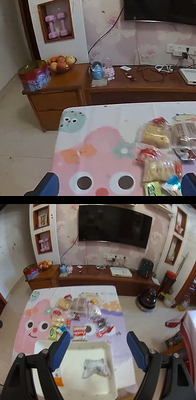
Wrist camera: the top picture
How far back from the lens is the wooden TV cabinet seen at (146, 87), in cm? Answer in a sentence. The camera sees the wooden TV cabinet seen at (146, 87) at a depth of 128.2 centimeters.
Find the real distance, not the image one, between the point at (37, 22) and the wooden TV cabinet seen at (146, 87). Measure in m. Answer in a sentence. The segment joining the point at (37, 22) and the wooden TV cabinet seen at (146, 87) has a length of 1.103 meters.
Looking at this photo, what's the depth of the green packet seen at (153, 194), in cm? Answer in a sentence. Seen from the camera, the green packet seen at (153, 194) lies at a depth of 33.4 centimeters.
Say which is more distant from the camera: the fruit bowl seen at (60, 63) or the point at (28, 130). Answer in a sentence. For the fruit bowl seen at (60, 63) versus the point at (28, 130), the deeper object is the point at (28, 130).
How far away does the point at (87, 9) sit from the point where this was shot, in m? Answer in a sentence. From the viewpoint of this photo, the point at (87, 9) is 1.339 meters away.
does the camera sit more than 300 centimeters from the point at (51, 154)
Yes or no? no
